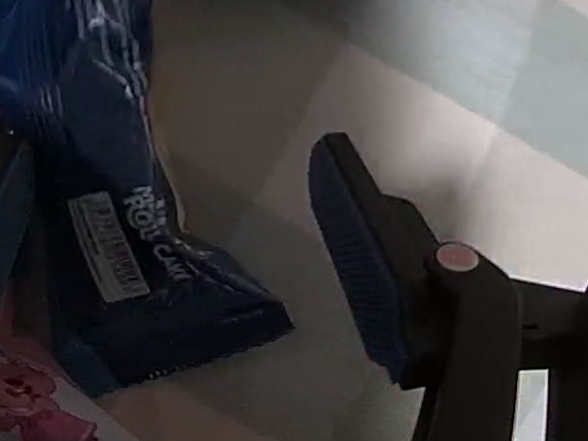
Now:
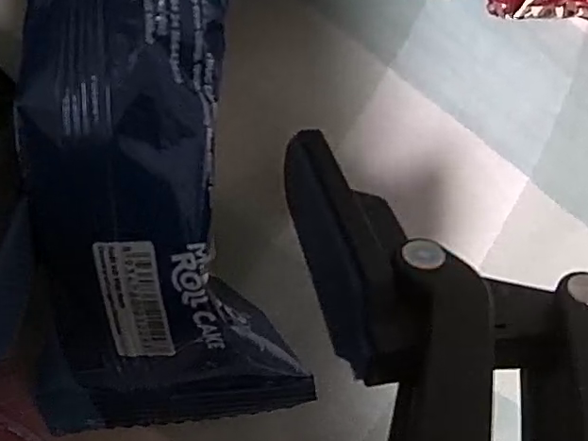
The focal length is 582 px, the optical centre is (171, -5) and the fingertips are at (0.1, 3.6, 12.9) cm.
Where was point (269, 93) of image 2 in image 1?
[237, 74]
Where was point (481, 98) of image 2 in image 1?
[438, 57]
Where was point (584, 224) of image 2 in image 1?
[565, 164]
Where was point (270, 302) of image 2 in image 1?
[254, 257]
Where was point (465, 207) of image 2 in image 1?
[435, 159]
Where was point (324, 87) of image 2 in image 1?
[286, 64]
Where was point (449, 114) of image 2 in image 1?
[407, 75]
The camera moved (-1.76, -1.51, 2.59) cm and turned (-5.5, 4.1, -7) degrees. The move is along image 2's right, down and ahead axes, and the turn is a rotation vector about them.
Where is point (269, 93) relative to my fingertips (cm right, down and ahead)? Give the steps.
In image 1: (237, 74)
Lens distortion: small
With the camera's turn undone = (237, 74) rotated by (5.5, -4.1, 7) degrees = (188, 22)
Shift in x = 188 - 269 = -81 px
Pixels from centre = 188 - 171 = 17 px
Depth = (focal length * move right - pixels from centre * move ahead) / shift = (582 * (-1.76) - 17 * 2.59) / (-81) = (-1024.32 - 44.03) / (-81) = -1068.35 / (-81) = 13.2 cm
Right of the camera = (x - centre x) * depth / focal length = (269 - 171) * 13.2 / 582 = 2.2 cm
Down from the camera = (y - centre y) * depth / focal length = (93 - (-5)) * 13.2 / 582 = 2.2 cm
From the fingertips = (right, down, depth) - fingertips = (2.2, 2.2, 13.2) - (0.1, 3.6, 12.9) = (2.1, -1.4, 0.3) cm
Between the fingers? maybe
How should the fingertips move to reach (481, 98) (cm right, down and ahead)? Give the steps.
In image 1: (438, 57)
Lens distortion: too large to triangulate
Depth by eye ≈ 13.7 cm
Right of the camera ≈ 8.3 cm
Down from the camera ≈ 2.7 cm
From the fingertips = (right, down, depth) - fingertips = (8.3, 2.7, 13.7) - (0.1, 3.6, 12.9) = (8.2, -0.9, 0.8) cm
Between the fingers? no
